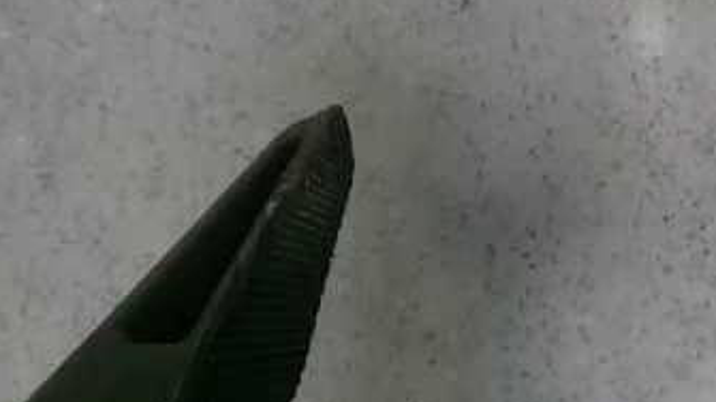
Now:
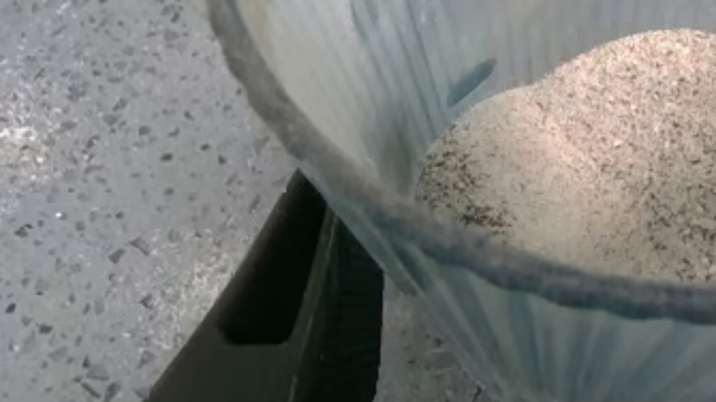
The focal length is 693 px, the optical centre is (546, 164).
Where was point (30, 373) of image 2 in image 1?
out of view
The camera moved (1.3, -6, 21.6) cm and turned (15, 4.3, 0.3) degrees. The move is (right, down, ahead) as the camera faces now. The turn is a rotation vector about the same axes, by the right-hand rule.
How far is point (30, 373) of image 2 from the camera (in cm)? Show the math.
In image 1: out of view, so can't triangulate
Depth by eye ≈ 14.6 cm
